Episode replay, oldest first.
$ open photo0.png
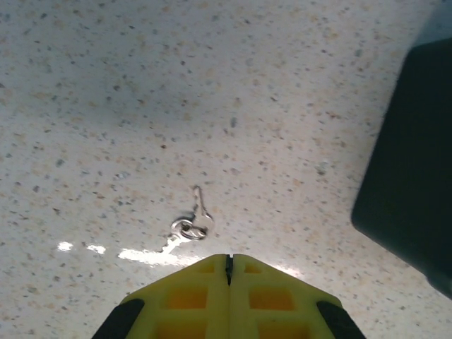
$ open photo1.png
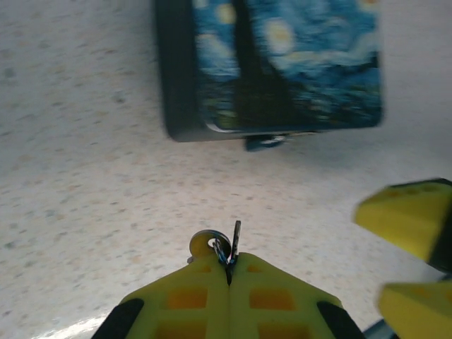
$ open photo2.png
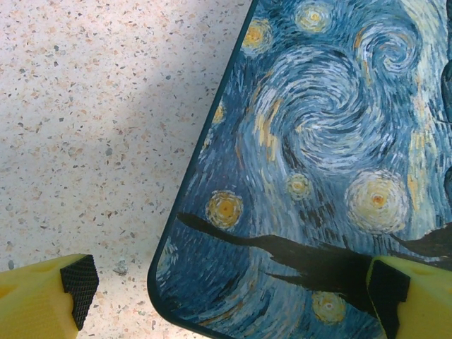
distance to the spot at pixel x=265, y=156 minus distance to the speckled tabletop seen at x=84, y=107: -8 cm.
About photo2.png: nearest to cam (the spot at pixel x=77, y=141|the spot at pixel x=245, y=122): The spot at pixel x=245, y=122.
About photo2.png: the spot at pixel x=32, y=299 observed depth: 7 cm.
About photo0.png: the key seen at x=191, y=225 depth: 16 cm.
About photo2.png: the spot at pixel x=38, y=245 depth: 16 cm.
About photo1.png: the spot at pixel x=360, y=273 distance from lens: 33 cm.
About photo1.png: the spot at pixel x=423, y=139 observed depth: 41 cm.
